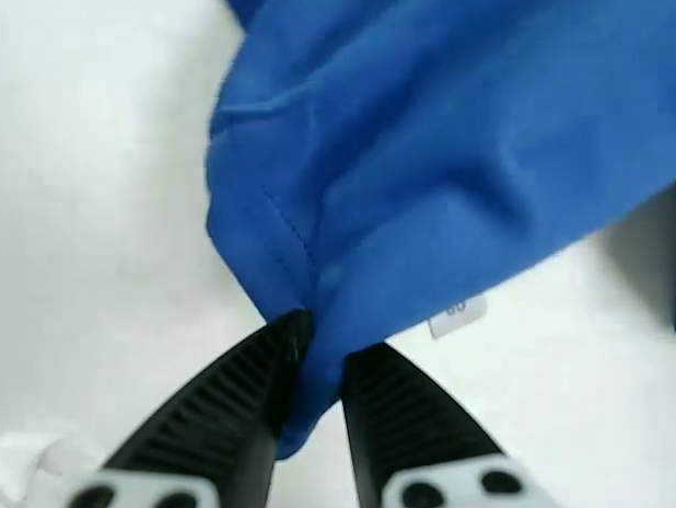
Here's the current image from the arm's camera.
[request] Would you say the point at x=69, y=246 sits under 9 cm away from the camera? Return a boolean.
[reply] false
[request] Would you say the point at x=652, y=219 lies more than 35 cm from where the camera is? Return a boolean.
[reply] false
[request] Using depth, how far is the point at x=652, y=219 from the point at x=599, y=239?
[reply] about 1.8 cm
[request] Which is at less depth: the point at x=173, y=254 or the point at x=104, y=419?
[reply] the point at x=173, y=254
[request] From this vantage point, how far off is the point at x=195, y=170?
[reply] about 16.9 cm
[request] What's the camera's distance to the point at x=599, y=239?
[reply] about 17.3 cm
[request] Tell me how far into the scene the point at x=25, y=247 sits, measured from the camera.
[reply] about 18.2 cm
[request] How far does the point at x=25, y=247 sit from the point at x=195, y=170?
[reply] about 7.2 cm
